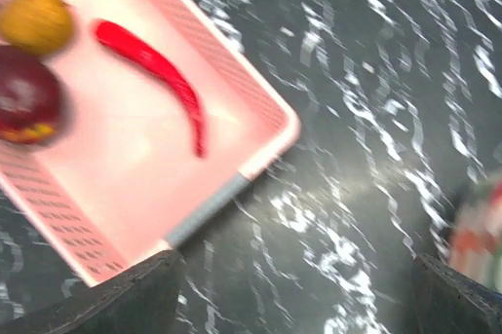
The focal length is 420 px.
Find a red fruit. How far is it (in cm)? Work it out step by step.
Position in the image: (17, 92)
Endpoints: (16, 47), (16, 142)
Size in pixels = 142 - 47 = 95 px
True size ≈ 8.2 cm
Depth = focal length * true size / size in pixels = 420 * 8.2 / 95 = 36.3 cm
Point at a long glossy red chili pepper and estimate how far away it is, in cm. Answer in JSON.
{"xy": [114, 36], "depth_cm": 39.4}
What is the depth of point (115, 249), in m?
0.402
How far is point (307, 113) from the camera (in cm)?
42.5
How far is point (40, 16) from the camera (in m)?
0.377
